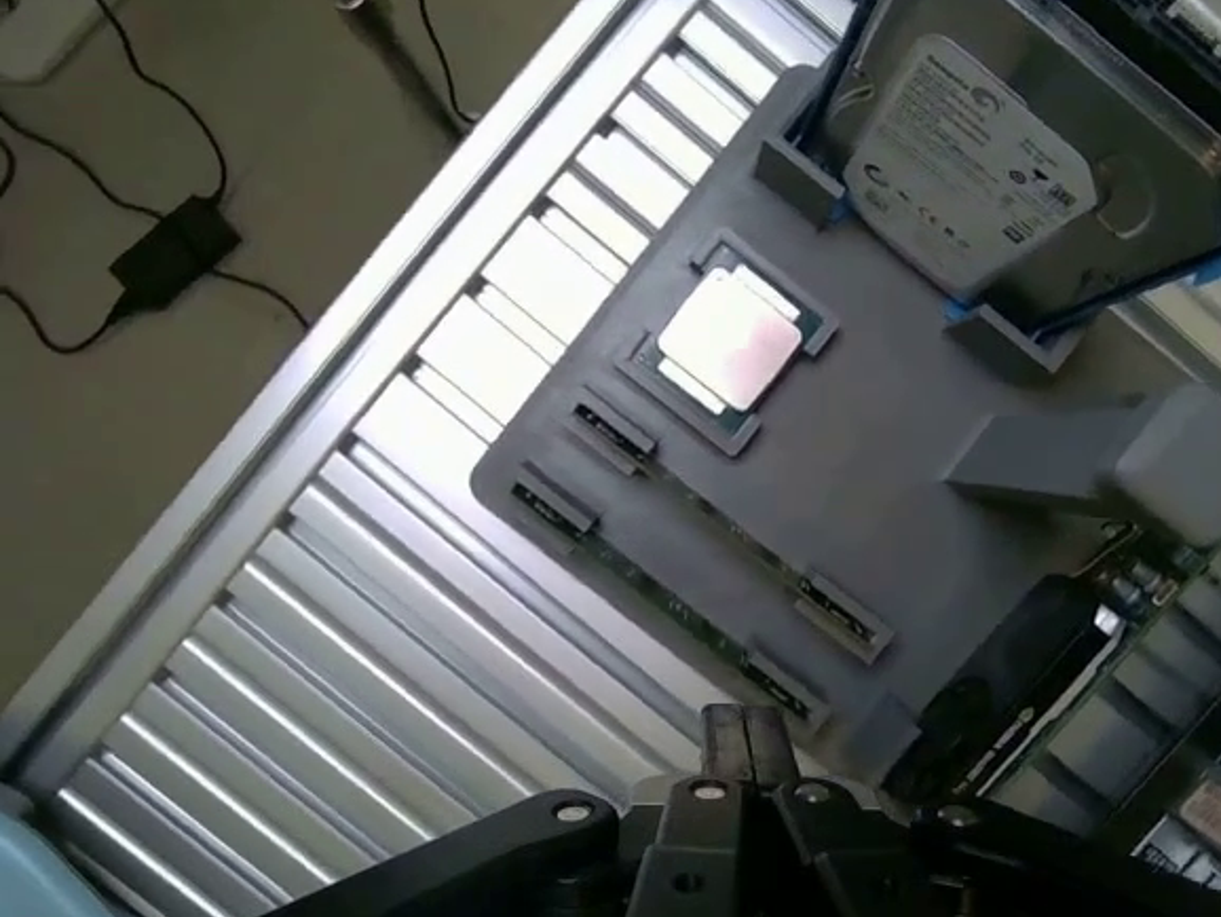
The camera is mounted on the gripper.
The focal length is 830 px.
(1) If the floor adapter and the silver hard drive swapped places, which one would move rightward in the picture, the floor adapter or the silver hard drive? Return JSON.
Solution: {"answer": "the floor adapter"}
(2) Claim one: the silver hard drive sits left of the floor adapter. Claim two: the silver hard drive sits right of the floor adapter. Which claim is false, the first claim or the second claim? Return JSON.
Solution: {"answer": "the first claim"}
(3) Flicking between left and right images of a stereo camera here, which would appear to jump more: the floor adapter or the silver hard drive? Return JSON.
Solution: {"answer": "the silver hard drive"}
(4) Does moving the grey holder at (x=886, y=472) to the image centre require decreasing its x-coordinate? Return JSON.
Solution: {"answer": "yes"}
